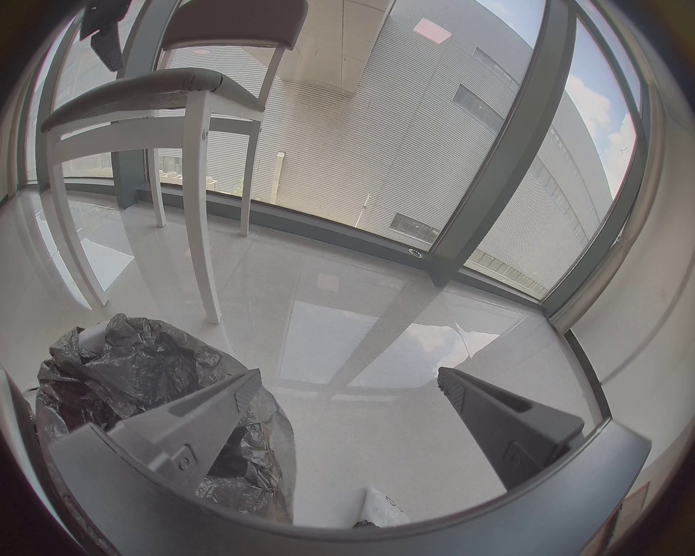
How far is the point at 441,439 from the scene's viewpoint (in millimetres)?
326

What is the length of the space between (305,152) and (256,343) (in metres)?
0.655

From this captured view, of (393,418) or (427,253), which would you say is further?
(427,253)

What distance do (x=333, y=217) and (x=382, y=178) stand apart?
262mm

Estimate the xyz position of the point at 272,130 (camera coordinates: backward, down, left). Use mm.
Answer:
(-542, -538, 273)

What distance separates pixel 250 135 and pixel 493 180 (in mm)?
851

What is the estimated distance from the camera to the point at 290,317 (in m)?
0.450

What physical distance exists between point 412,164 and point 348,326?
0.642m

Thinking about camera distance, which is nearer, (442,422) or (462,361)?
(442,422)

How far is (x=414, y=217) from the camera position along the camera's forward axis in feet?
2.587

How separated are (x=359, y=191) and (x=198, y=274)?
642mm

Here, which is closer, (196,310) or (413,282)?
(196,310)

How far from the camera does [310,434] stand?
0.274 metres

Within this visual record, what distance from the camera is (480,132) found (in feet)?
1.723

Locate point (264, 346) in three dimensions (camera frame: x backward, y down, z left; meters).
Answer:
(-0.371, 0.146, 0.179)

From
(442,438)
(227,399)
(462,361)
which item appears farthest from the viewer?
(462,361)

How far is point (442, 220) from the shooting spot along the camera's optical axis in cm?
79.4

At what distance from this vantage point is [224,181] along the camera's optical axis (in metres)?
0.631

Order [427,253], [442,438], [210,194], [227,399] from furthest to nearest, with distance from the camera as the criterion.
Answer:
[427,253]
[210,194]
[442,438]
[227,399]

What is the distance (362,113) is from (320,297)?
2.102 ft

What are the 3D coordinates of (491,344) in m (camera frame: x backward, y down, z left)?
(-0.650, 0.277, -0.613)

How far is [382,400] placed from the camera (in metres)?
0.369

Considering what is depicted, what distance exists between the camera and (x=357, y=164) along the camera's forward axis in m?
0.644
